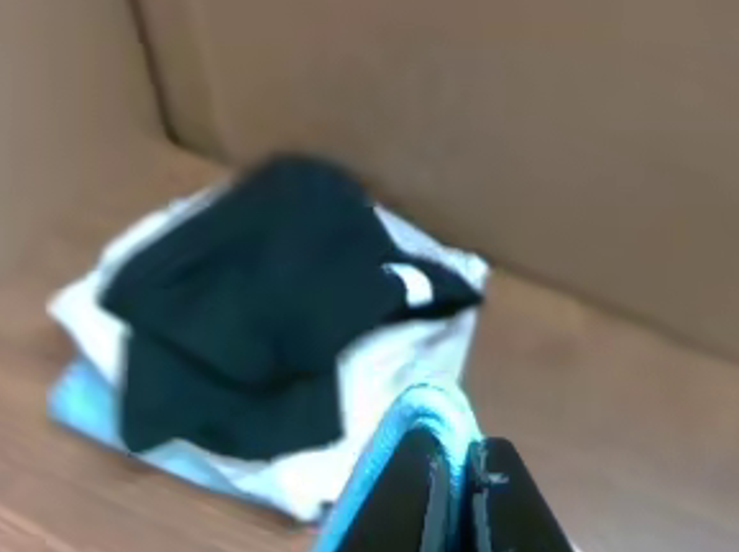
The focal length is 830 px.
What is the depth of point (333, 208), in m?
0.67
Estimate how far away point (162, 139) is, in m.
0.89
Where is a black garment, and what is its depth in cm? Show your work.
Location: (246, 295)
Edges: (133, 448), (374, 212)
Span in the image = sqrt((374 - 133)^2 + (448 - 212)^2) = 337 px
Real span ≈ 24.5 cm
Distance from the camera = focal length * real span / span in the image = 830 * 24.5 / 337 = 60.3 cm
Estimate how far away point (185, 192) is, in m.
0.84
